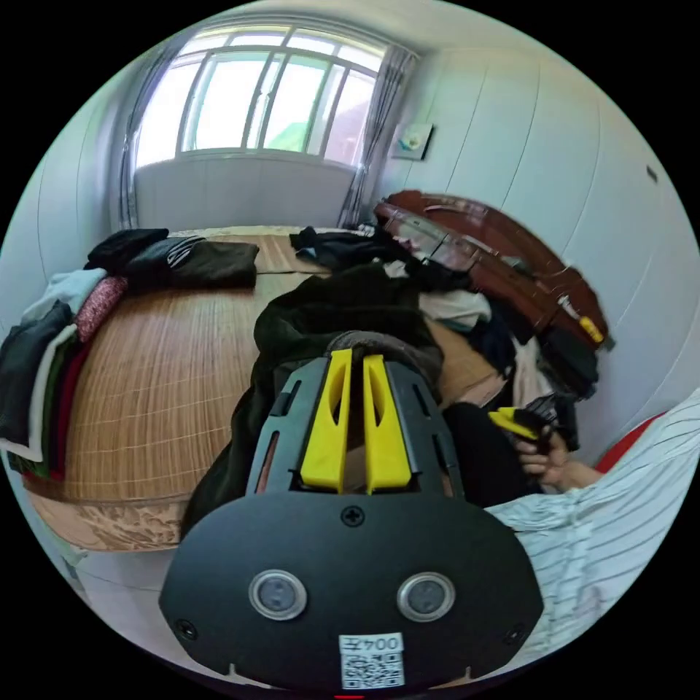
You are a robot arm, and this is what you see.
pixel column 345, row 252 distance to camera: 104.0 cm
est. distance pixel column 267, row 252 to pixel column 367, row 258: 59.1 cm
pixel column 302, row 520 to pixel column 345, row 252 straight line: 117.2 cm
